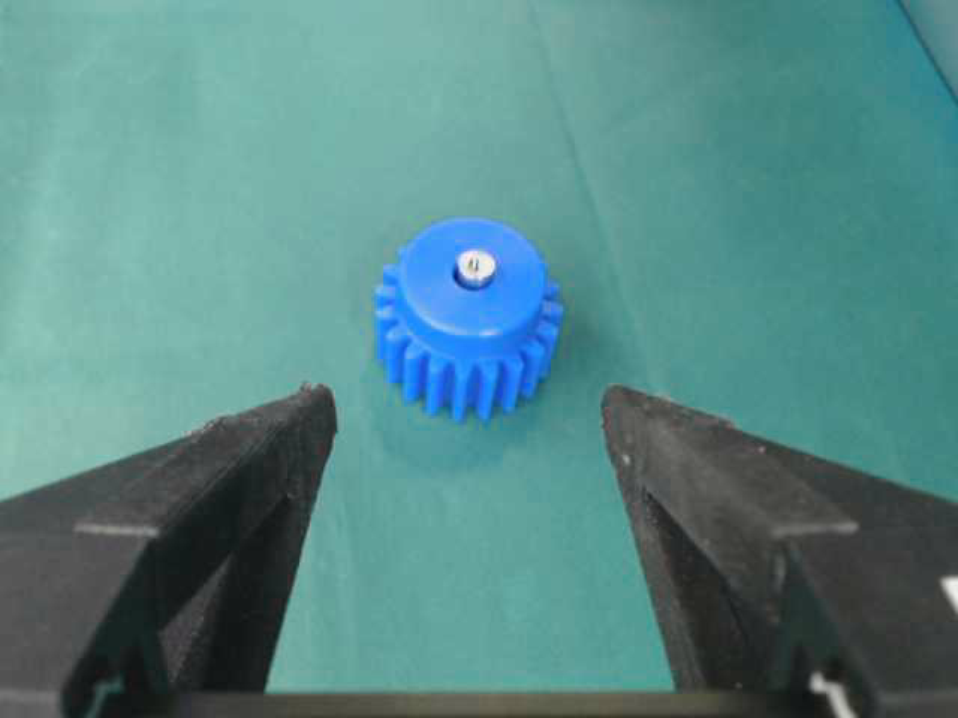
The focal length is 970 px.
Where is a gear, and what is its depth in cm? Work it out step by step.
Location: (470, 322)
Opposite edges: (469, 219), (469, 410)
Size in the image = 410 - 219 = 191 px
Real size ~ 6.7 cm
Distance from the camera = focal length * real size / size in the image = 970 * 6.7 / 191 = 34.0 cm
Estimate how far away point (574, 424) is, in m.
0.345
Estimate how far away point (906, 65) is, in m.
0.464
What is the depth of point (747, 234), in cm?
39.9
